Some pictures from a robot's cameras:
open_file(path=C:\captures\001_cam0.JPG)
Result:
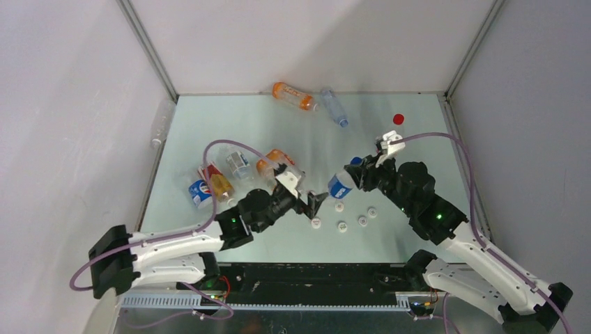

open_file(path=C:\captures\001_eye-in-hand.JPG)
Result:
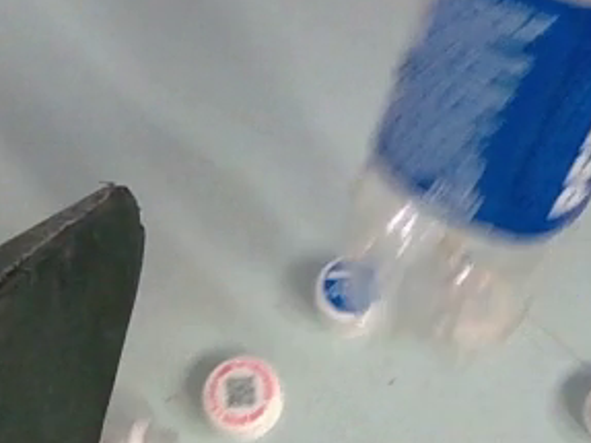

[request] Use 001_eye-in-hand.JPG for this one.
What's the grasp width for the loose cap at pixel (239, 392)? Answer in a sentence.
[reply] The span of the loose cap at pixel (239, 392) from edge to edge is 1.3 in.
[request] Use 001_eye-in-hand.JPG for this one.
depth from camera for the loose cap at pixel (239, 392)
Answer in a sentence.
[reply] The loose cap at pixel (239, 392) is at a depth of 13.1 in.
